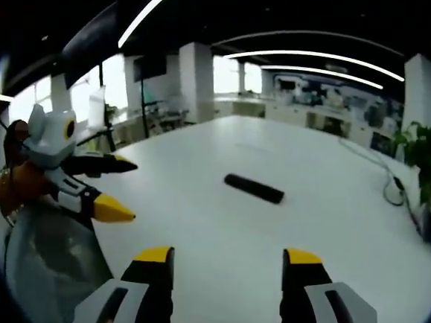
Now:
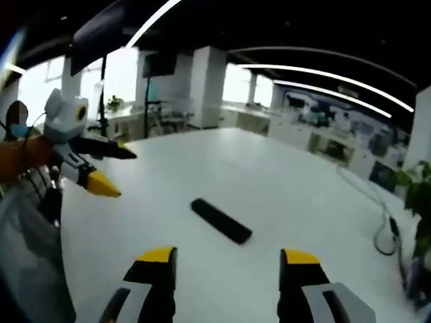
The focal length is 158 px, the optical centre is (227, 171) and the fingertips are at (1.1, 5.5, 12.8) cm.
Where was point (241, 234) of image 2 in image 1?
[274, 196]
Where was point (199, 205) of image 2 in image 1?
[231, 180]
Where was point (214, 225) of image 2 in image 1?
[249, 192]
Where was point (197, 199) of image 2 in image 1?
[228, 175]
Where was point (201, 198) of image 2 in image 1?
[231, 174]
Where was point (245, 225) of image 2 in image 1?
[274, 190]
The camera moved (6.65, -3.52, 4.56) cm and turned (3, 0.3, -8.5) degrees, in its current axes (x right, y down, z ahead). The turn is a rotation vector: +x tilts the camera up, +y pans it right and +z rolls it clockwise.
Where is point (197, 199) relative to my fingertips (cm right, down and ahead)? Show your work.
Same point in image 1: (228, 175)
Lens distortion: small
With the camera's turn undone = (228, 175) rotated by (-3, -0.3, 8.5) degrees = (226, 183)
Parallax in x = 226 − 197 = 29 px
Pixels from centre = 226 − 227 = -1 px
Depth = (focal length × move right − pixels from centre × move ahead) / parallax = (158 × 6.65 − (-1) × 4.56) / 29 = (1050.7 − (-4.56)) / 29 = 1055.26 / 29 = 36.4 cm
Right of the camera = (x − centre x) × depth / focal length = (197 − 227) × 36.4 / 158 = -6.9 cm
Down from the camera = (y − centre y) × depth / focal length = (199 − 171) × 36.4 / 158 = 6.5 cm
From the fingertips = (right, down, depth) − fingertips = (-6.9, 6.5, 36.4) − (1.1, 5.5, 12.8) = (-8.0, 1.0, 23.6) cm
Between the fingers? no
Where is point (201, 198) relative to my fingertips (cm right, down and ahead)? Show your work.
Same point in image 1: (231, 174)
Lens distortion: small
With the camera's turn undone = (231, 174) rotated by (-3, -0.3, 8.5) degrees = (229, 183)
Parallax in x = 229 − 201 = 28 px
Pixels from centre = 229 − 227 = 2 px
Depth = (focal length × move right − pixels from centre × move ahead) / parallax = (158 × 6.65 − 2 × 4.56) / 28 = (1050.7 − 9.12) / 28 = 1041.58 / 28 = 37.2 cm
Right of the camera = (x − centre x) × depth / focal length = (201 − 227) × 37.2 / 158 = -6.1 cm
Down from the camera = (y − centre y) × depth / focal length = (198 − 171) × 37.2 / 158 = 6.4 cm
From the fingertips = (right, down, depth) − fingertips = (-6.1, 6.4, 37.2) − (1.1, 5.5, 12.8) = (-7.2, 0.9, 24.4) cm
Between the fingers? no
